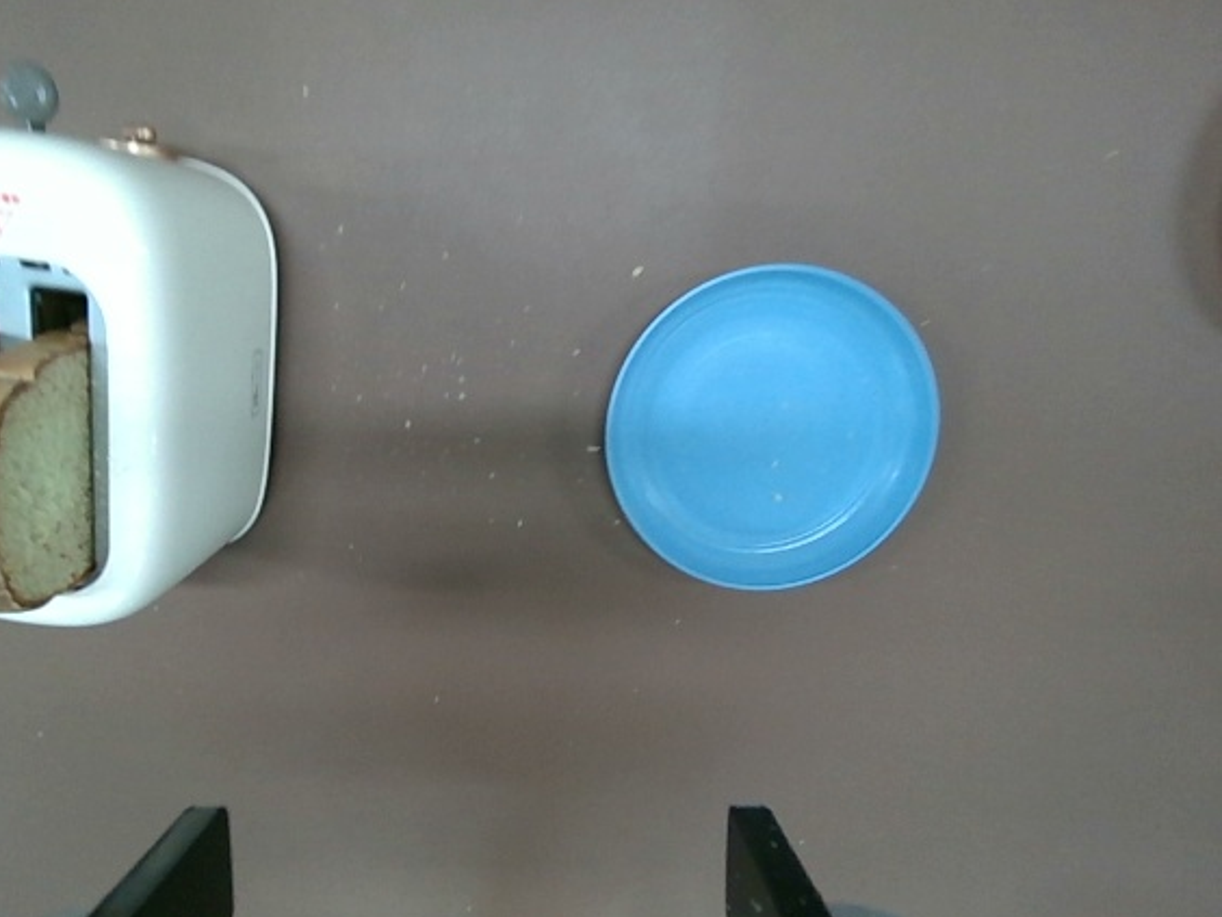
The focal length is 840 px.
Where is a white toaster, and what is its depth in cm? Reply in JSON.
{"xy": [40, 230], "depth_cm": 34.6}
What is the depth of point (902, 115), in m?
0.475
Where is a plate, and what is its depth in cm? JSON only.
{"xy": [772, 419], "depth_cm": 52.1}
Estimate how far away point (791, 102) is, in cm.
47.4
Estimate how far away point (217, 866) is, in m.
0.146
